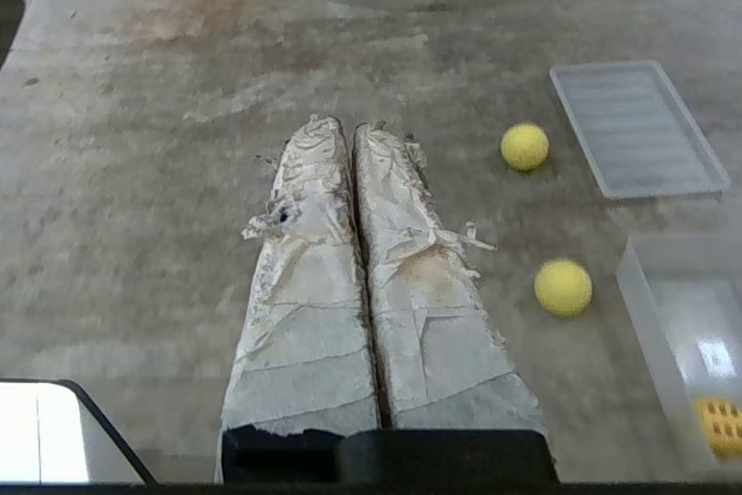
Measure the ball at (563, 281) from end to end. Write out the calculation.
Real size ≈ 6.9 cm
Edges: (563, 259), (563, 317)
Apparent size = 317 - 259 = 58 px
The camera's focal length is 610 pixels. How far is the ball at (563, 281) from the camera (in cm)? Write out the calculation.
Distance from the camera = focal length × real size / apparent size = 610 × 6.9 / 58 = 72.6 cm
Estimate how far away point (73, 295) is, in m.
0.812
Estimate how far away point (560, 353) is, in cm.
71.6
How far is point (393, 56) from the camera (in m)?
1.037
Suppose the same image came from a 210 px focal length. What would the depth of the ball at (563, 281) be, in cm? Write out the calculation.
Distance from the camera = focal length × real size / apparent size = 210 × 6.9 / 58 = 25.0 cm
